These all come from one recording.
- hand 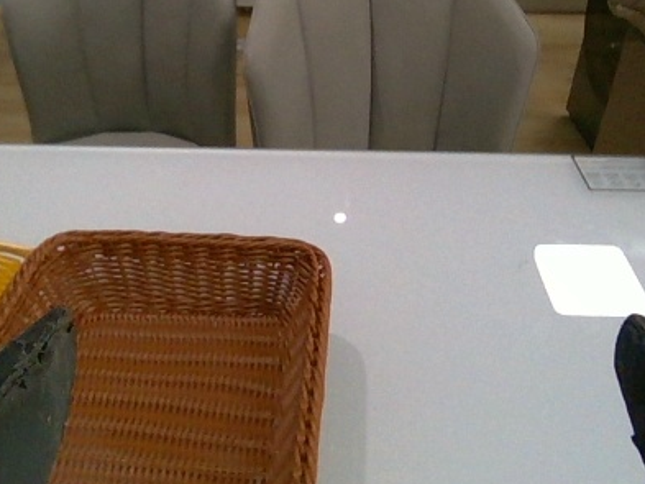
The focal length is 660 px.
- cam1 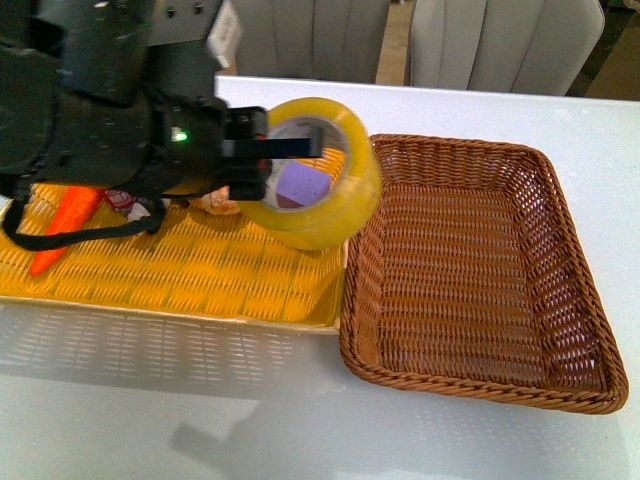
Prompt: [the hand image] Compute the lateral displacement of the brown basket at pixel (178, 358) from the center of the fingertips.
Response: Should be 9.8 centimeters left.

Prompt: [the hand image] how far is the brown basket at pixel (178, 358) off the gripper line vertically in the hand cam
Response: Move 30.1 centimeters down.

